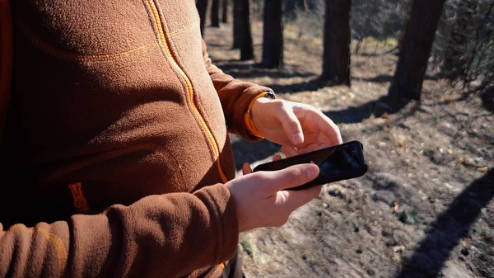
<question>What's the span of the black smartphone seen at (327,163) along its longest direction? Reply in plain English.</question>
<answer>The overall length of the black smartphone seen at (327,163) works out to 140 mm.</answer>
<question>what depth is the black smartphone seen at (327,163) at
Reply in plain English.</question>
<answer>From the lens, the black smartphone seen at (327,163) is about 755 mm away.</answer>
